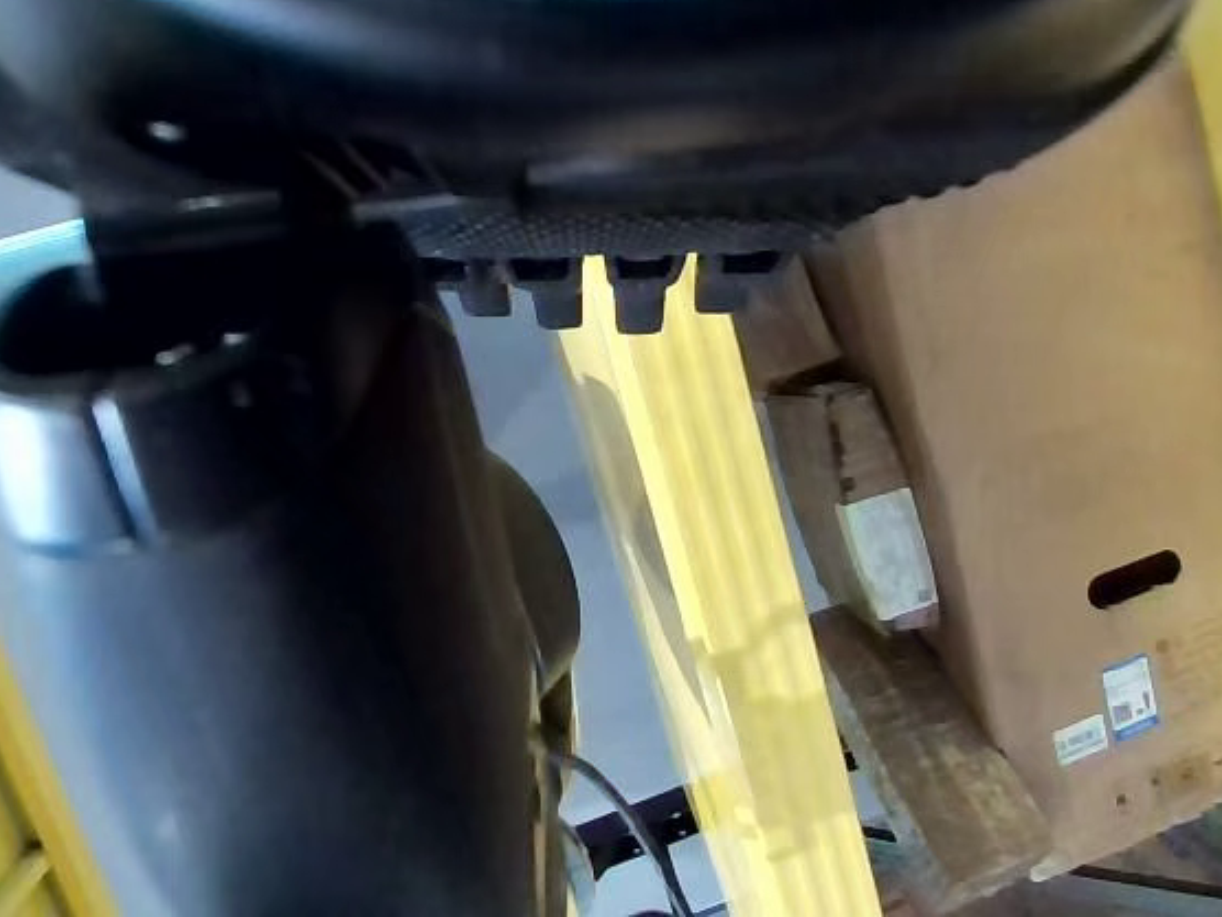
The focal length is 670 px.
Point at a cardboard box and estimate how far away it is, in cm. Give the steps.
Position in the image: (834, 443)
Edges: (813, 384), (895, 631)
Size in the image = √((895 - 813)² + (631 - 384)²) = 260 px
Actual size ≈ 20.6 cm
Depth = focal length × actual size / size in the image = 670 × 20.6 / 260 = 53.1 cm
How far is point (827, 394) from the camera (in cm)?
48.4
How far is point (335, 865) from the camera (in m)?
0.06
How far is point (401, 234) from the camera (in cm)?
6.8
